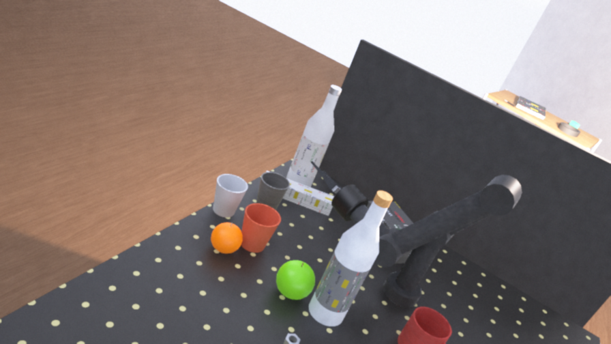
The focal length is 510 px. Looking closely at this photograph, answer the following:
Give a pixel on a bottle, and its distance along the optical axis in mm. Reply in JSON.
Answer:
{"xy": [349, 265], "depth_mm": 944}

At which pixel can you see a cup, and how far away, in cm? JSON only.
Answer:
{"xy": [258, 232], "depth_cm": 109.2}

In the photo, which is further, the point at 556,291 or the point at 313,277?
the point at 556,291

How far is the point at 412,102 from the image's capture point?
155.3 cm

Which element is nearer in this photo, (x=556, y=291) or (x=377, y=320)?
(x=377, y=320)

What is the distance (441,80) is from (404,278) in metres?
0.65

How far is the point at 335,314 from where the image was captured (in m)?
1.00

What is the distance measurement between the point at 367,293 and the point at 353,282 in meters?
0.20

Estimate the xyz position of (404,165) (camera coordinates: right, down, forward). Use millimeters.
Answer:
(318, -21, 1626)

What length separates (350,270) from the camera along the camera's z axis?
948mm

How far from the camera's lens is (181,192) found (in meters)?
2.75

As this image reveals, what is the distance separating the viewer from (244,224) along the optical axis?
43.62 inches

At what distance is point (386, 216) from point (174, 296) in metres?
0.61

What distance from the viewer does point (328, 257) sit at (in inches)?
47.56

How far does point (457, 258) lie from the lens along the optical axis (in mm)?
1405

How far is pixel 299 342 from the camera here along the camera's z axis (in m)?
0.94

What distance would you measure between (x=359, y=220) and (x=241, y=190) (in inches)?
11.52

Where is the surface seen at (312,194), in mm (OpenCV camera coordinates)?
(19, 59, 1353)

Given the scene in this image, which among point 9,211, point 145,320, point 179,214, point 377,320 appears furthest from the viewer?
point 179,214
